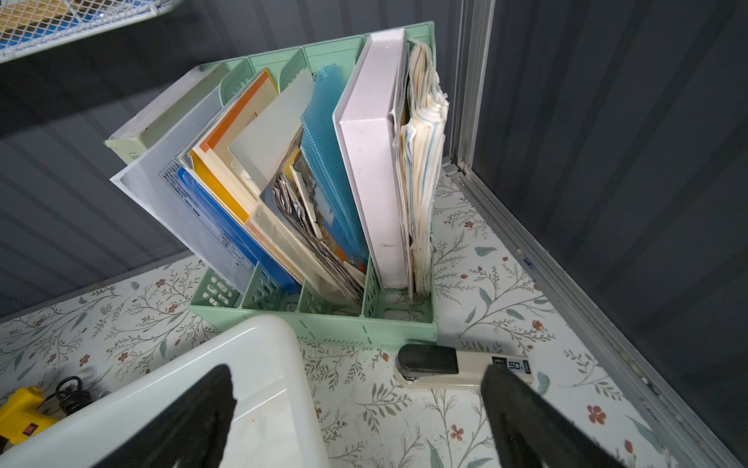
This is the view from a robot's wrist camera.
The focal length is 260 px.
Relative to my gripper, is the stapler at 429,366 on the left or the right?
Right.
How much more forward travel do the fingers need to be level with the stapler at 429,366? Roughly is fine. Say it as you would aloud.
Five inches.
